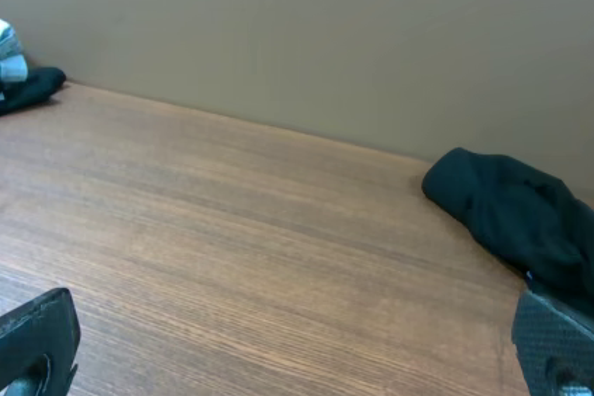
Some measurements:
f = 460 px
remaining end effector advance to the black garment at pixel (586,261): 227 millimeters
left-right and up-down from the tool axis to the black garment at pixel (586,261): right 228 millimeters, then down 168 millimeters
